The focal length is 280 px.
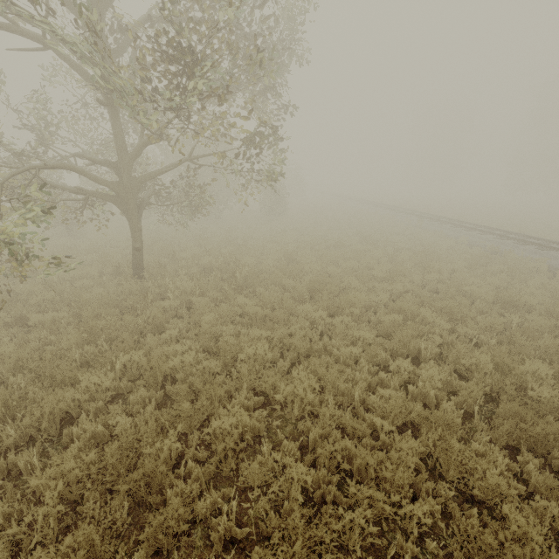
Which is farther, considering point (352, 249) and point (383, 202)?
point (383, 202)

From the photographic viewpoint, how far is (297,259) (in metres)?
12.8

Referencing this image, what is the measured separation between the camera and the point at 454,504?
3467 mm

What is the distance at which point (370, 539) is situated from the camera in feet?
10.2

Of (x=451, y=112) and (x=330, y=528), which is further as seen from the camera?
(x=451, y=112)

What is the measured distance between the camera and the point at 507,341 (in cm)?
667

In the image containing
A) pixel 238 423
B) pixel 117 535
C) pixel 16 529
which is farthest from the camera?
pixel 238 423

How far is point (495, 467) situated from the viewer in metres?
3.96

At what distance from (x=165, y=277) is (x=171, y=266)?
227 centimetres

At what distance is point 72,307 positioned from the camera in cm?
738

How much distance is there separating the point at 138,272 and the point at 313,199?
1340 inches

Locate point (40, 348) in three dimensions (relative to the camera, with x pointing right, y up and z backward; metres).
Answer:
(-5.18, -1.51, -6.07)

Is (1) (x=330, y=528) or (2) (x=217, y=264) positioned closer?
(1) (x=330, y=528)

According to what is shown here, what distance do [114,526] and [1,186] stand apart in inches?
285

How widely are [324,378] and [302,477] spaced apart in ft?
7.25

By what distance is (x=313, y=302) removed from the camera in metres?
8.95

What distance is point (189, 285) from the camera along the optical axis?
8664 mm

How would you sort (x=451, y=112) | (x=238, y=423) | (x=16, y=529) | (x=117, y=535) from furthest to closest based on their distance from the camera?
1. (x=451, y=112)
2. (x=238, y=423)
3. (x=117, y=535)
4. (x=16, y=529)

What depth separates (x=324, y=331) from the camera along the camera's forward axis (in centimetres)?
747
